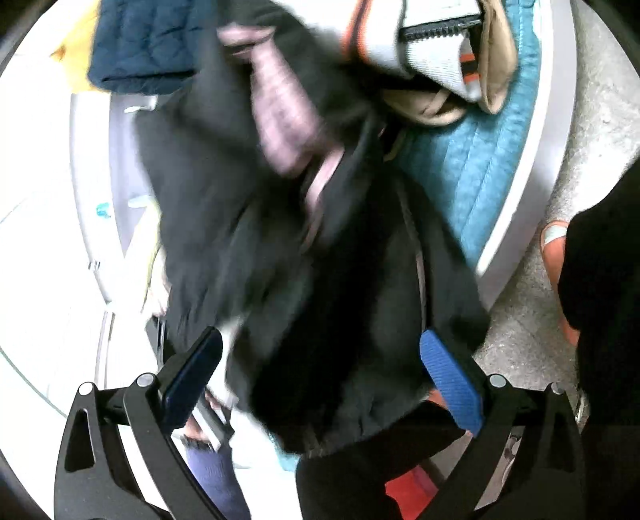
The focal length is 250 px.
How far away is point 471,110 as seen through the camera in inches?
6.18

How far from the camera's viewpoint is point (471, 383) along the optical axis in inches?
2.72

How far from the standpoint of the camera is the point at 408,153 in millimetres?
220

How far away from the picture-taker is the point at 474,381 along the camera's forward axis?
70 mm

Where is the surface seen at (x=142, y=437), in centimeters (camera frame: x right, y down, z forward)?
(-4.9, 4.9, 4.1)

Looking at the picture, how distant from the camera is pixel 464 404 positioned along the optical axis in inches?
2.68

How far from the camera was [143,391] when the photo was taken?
0.06m

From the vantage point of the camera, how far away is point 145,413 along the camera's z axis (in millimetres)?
51

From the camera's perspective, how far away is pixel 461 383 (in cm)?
7.4

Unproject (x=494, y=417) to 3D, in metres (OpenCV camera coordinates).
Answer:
(0.055, 0.049, 0.049)

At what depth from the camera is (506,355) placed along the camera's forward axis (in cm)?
48.8

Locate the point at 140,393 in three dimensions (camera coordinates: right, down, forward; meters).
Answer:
(-0.061, 0.046, 0.059)
